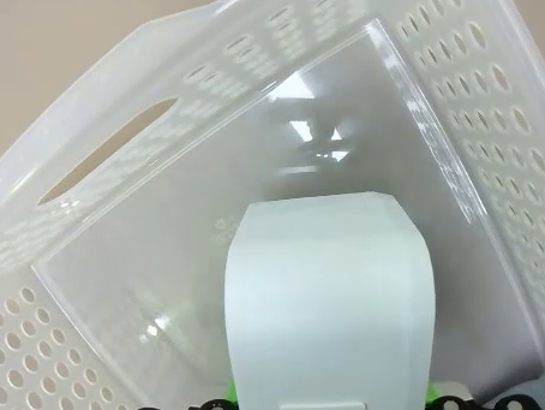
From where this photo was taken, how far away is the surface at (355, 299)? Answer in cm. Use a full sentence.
In this image, the depth of the surface at (355, 299) is roughly 8.5cm.

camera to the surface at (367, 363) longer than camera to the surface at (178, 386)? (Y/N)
N

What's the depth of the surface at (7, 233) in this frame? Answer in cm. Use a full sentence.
Judging by eye, the surface at (7, 233) is 12.9cm from the camera.

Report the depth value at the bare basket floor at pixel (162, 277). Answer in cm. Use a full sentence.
The estimated depth of the bare basket floor at pixel (162, 277) from the camera is 18.4cm.

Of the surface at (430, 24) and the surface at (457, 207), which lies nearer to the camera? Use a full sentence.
Comparing how far the surface at (430, 24) and the surface at (457, 207) are from the camera, the nearer is the surface at (430, 24).

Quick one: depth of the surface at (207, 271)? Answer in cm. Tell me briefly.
The surface at (207, 271) appears at a camera distance of 18.1cm.

